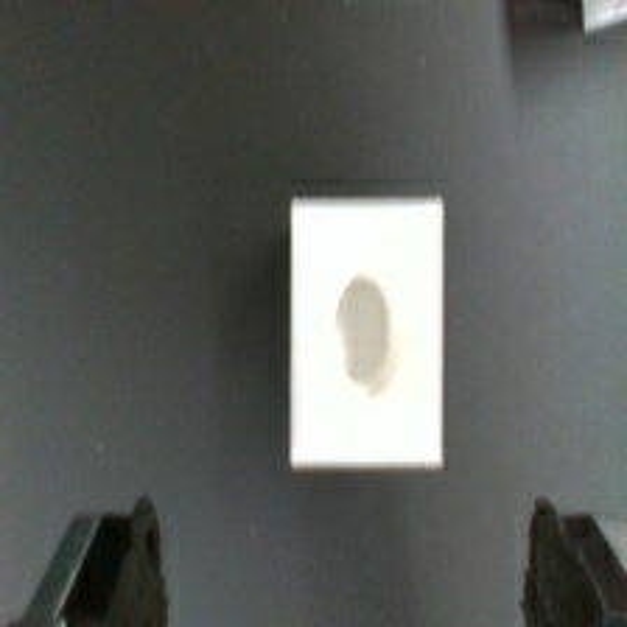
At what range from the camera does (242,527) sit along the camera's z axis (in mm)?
117

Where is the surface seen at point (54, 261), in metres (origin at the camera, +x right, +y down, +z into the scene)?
(-0.069, -0.007, 0.116)

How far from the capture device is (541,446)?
11.9 centimetres

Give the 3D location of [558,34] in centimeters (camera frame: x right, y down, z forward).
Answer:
(6.4, -4.1, 11.9)

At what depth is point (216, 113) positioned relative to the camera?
0.383 ft

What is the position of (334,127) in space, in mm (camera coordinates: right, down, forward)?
(4, -27, 118)

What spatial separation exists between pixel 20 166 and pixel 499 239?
127 mm

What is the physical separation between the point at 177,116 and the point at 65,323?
0.04 metres

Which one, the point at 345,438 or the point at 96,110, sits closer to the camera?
the point at 345,438

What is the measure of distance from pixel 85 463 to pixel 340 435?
0.235ft

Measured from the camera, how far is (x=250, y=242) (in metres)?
0.12

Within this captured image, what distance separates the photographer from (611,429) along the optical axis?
0.12 meters

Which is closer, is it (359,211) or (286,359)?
(359,211)

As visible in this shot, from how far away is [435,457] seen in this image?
87 millimetres

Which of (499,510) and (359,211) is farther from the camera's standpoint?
(499,510)

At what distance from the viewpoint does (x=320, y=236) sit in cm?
8.8

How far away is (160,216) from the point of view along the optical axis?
117 mm

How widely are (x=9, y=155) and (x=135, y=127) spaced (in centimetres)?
3.3

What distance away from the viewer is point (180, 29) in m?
0.12

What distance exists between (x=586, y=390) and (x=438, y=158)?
5.3 cm

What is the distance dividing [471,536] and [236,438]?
64 millimetres
